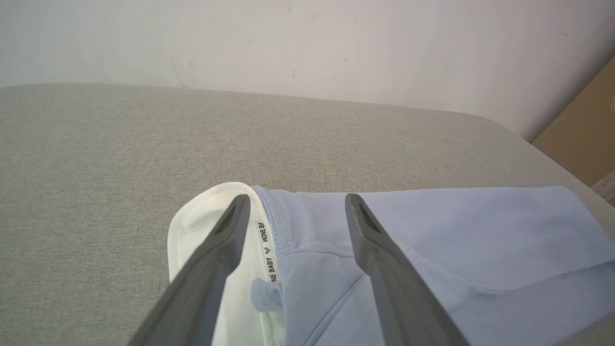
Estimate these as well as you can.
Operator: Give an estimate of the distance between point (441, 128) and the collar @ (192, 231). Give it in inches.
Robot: 16.8 inches
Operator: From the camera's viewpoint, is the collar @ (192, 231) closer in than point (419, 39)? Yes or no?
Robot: yes
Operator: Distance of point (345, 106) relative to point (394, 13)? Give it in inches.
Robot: 11.4 inches
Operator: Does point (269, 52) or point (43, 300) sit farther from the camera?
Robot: point (269, 52)
